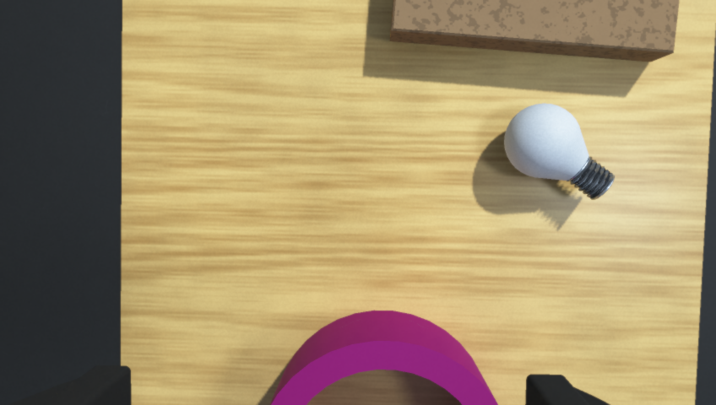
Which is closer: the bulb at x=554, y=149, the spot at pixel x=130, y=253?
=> bulb at x=554, y=149
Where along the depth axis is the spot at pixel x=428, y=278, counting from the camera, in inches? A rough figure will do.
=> 10
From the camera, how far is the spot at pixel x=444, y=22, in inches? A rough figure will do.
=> 9
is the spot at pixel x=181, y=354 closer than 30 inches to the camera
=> Yes.
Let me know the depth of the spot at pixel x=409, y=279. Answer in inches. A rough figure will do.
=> 10
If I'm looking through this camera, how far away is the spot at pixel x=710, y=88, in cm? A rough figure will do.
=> 25
